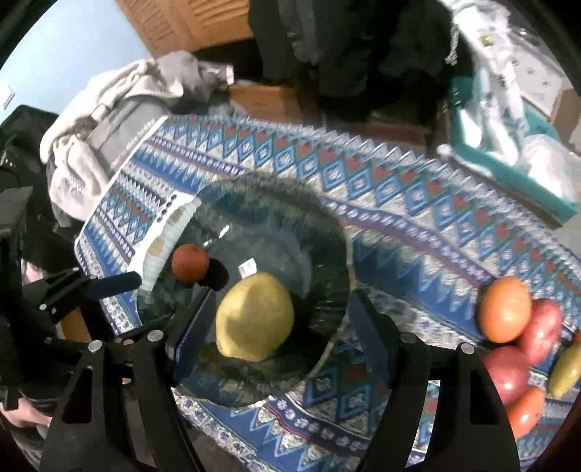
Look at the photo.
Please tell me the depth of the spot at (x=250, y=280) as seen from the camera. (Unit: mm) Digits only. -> 179
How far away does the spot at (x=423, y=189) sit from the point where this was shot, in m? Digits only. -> 0.203
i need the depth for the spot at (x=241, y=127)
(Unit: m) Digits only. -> 0.333
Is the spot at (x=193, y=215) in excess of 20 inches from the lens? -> no
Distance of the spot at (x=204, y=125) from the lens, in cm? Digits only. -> 36.9
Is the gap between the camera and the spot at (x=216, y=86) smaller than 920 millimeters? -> yes
